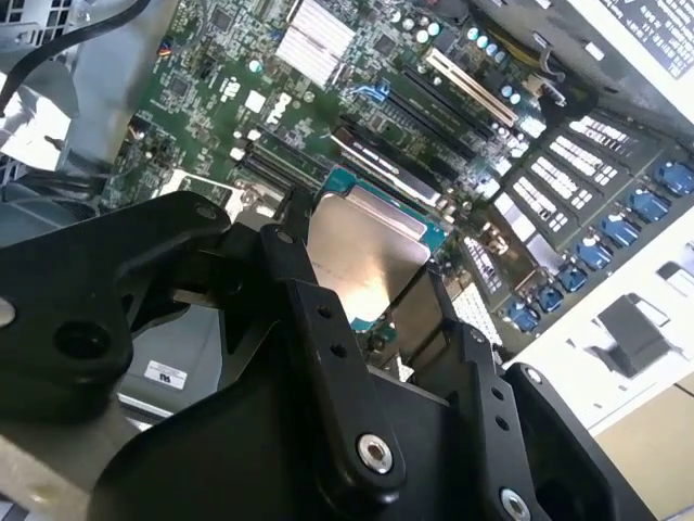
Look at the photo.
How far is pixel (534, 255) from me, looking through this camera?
30.0 cm
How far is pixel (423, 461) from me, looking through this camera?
7.3 cm
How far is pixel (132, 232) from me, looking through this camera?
8.5 cm
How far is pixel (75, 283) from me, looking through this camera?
6.9 cm
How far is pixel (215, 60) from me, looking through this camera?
31.7 cm
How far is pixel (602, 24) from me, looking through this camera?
17.6 cm
